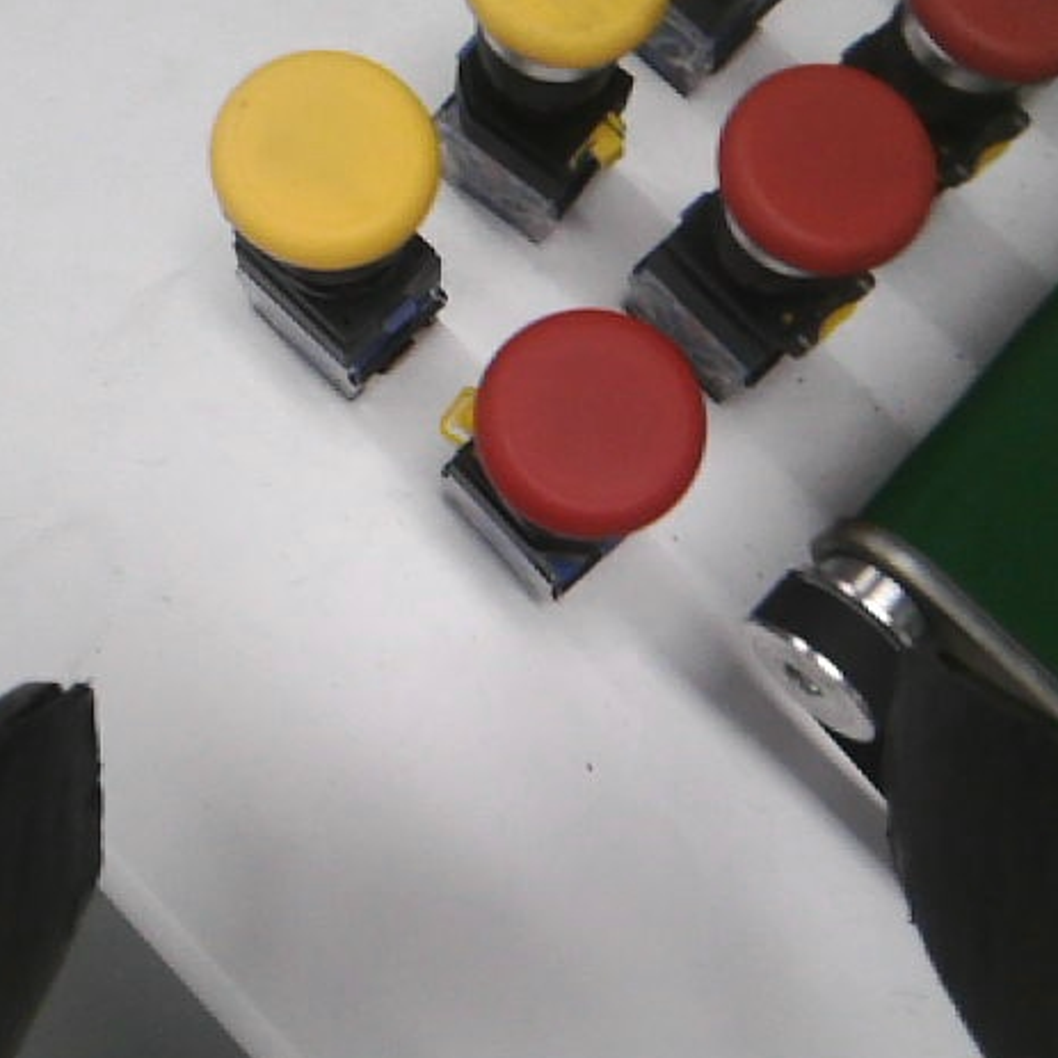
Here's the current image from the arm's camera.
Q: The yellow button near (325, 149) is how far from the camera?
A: 7.3 inches
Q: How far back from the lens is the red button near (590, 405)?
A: 7.1 inches
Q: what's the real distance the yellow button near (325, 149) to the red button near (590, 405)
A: 2.4 inches
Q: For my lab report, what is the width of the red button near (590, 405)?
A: 1.5 inches
